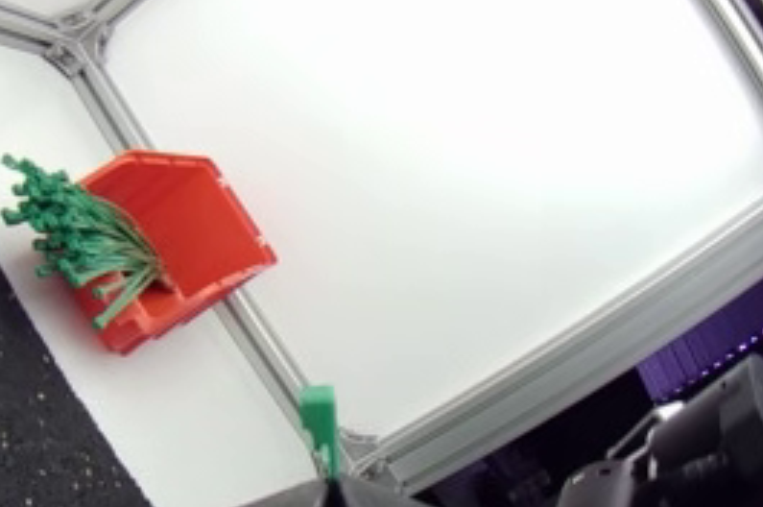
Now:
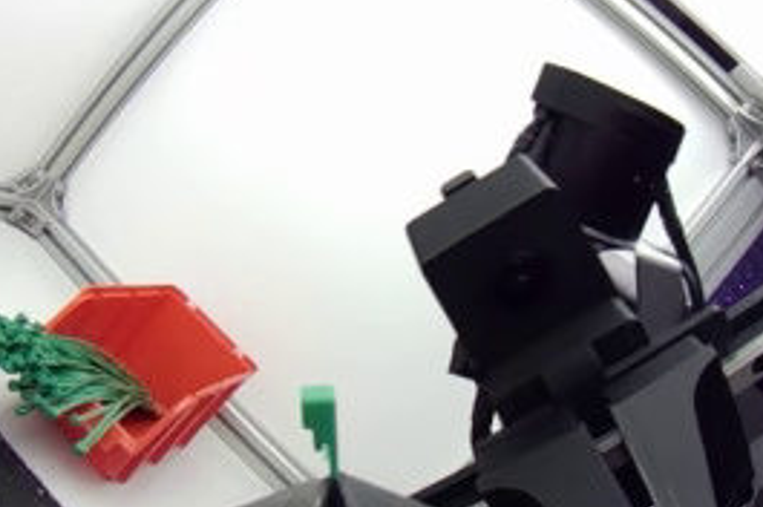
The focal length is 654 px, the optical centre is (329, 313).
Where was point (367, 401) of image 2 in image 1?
[374, 320]
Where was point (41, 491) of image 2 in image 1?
[47, 358]
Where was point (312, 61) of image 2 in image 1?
out of view
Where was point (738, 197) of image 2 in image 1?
out of view
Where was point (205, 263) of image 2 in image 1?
[241, 141]
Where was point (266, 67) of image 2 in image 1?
out of view
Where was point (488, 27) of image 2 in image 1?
out of view
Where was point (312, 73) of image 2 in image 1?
out of view
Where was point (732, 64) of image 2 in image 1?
out of view
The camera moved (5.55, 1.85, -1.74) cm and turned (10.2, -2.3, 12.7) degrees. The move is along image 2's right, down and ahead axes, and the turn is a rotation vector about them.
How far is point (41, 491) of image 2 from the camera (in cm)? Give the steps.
In image 1: (47, 358)
Lens distortion: too large to triangulate
Depth ≈ 47.4 cm
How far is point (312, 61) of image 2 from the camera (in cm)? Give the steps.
In image 1: out of view, so can't triangulate
Depth ≈ 81.9 cm
